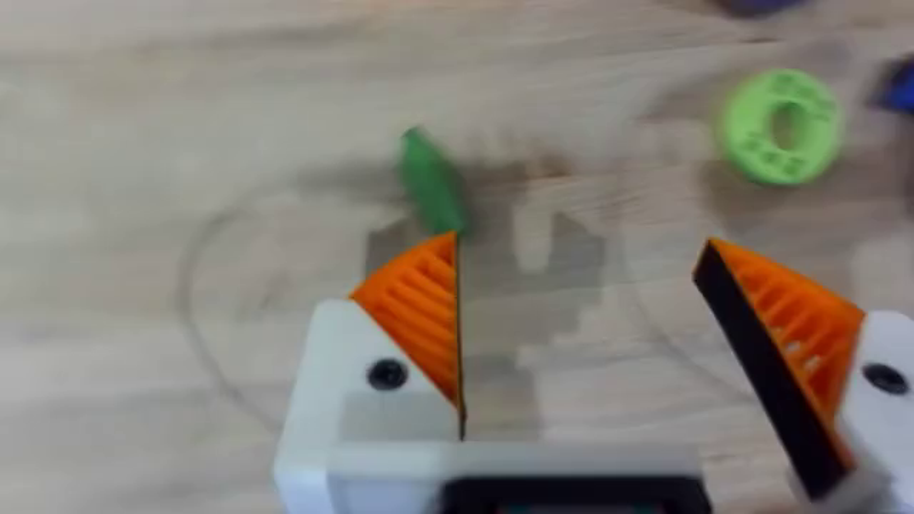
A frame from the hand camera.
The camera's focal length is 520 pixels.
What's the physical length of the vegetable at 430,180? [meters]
0.089 m

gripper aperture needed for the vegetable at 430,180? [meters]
0.044 m

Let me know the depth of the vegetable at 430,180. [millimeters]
407 mm

